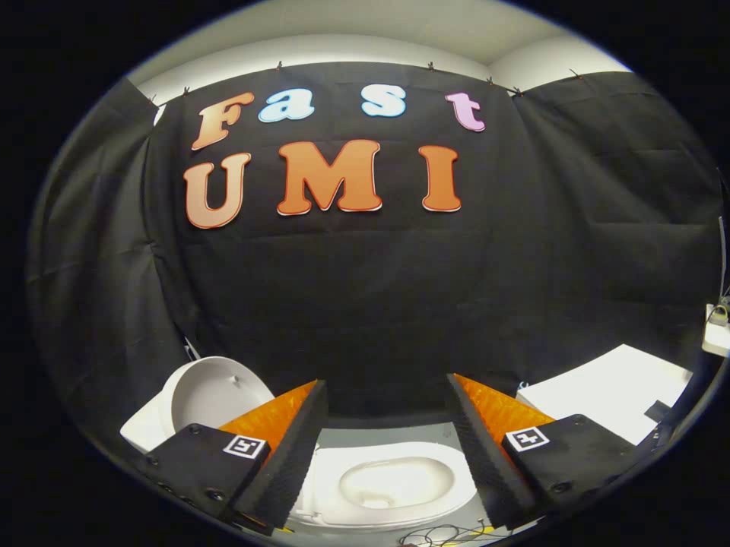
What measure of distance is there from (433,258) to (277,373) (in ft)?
2.858

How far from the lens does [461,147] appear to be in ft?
3.055

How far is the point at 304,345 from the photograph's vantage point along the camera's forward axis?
37.69 inches

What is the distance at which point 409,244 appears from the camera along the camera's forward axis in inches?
35.46

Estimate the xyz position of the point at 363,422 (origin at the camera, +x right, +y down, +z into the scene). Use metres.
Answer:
(-0.026, 0.877, 1.063)

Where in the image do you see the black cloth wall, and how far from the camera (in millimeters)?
(378,305), 926 millimeters

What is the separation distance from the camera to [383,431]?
3.506 ft

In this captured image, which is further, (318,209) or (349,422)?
(349,422)

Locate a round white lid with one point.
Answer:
(214, 395)

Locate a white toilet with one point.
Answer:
(385,485)

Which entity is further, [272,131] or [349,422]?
[349,422]

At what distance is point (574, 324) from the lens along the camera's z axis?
0.870m

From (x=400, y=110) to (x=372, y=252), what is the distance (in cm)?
78.0

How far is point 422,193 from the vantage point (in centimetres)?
89.3

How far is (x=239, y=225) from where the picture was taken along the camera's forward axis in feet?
2.791

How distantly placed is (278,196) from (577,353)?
1.614 metres

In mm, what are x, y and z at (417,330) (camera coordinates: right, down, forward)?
(206, 259, 953)

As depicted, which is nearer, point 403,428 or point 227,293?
point 227,293

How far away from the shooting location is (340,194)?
0.851 m

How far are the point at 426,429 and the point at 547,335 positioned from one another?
33.14 inches
